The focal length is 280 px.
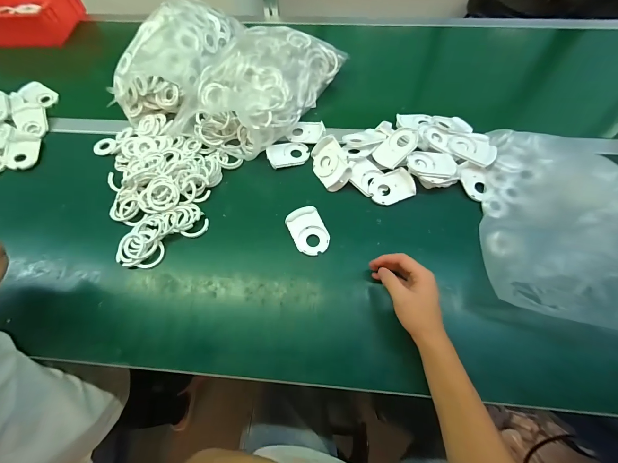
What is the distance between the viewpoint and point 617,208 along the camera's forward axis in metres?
0.37

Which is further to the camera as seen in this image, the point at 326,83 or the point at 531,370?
the point at 326,83

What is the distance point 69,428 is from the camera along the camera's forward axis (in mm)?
411

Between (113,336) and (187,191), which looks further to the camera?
(187,191)

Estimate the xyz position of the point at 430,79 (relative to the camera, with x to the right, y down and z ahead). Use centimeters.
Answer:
(89.7, -112.3, 209.1)

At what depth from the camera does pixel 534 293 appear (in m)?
0.41

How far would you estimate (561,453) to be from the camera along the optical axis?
837 millimetres

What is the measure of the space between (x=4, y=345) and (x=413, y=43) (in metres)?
2.50

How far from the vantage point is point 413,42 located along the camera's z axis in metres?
2.02

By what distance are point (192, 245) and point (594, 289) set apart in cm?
63.5

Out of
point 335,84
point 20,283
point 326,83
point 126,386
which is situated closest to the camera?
point 20,283

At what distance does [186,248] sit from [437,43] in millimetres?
2272

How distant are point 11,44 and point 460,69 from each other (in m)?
2.29

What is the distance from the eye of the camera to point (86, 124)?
0.71 metres

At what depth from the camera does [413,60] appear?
208.3 centimetres

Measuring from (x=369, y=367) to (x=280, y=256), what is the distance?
212 mm

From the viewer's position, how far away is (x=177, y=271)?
0.47 m

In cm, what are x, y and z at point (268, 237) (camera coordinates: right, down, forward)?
(-7.1, 1.0, 49.0)

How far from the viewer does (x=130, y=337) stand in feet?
1.36

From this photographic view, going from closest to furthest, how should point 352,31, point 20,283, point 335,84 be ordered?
point 20,283
point 352,31
point 335,84

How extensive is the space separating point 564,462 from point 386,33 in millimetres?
2419

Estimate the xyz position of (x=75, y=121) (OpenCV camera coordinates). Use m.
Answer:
(-0.578, -0.272, 0.701)

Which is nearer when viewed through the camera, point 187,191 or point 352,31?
point 187,191
